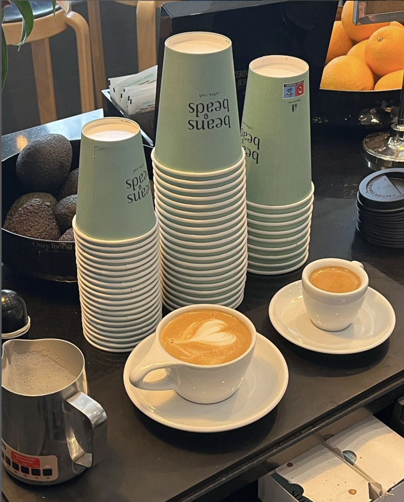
Query: What's the spatial distance between the avocado at (44,163) and the orange fruit at (347,75)? Tell me briefly.
Result: ~19.6 inches
Query: How do the green paper cup at (277,130) and the orange fruit at (347,75) compare in size? Which is bigger? Tell me briefly.
Result: The green paper cup is bigger.
Query: Would a 10 inches slot accommodate the white saucer at (215,414) widthwise? True or false?
Result: true
Query: What's the distance from my viewpoint to the white saucer at (215,414)? Tell me briefly.
Result: Around 37.9 inches.
Query: The green paper cup at (277,130) — how wide is it in reality? Tell me briefly.
Result: About 3.0 inches, judging by the image.
